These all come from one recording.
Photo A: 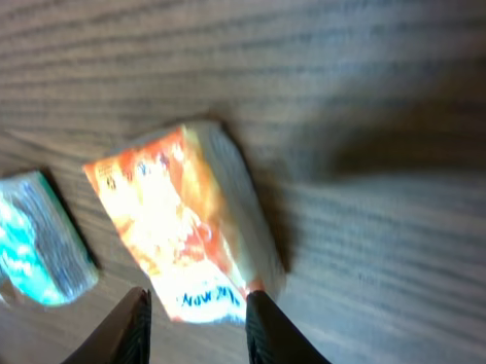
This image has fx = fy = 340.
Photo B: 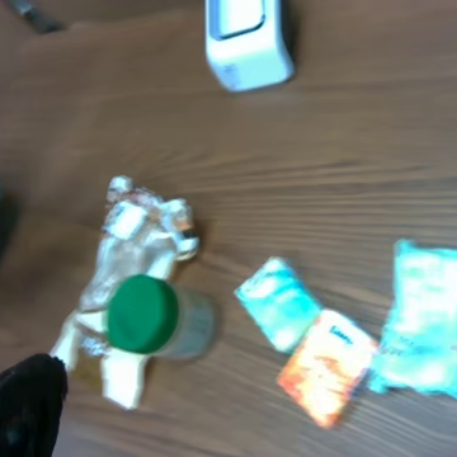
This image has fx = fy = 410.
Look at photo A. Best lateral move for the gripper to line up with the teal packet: left.
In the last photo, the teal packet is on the right.
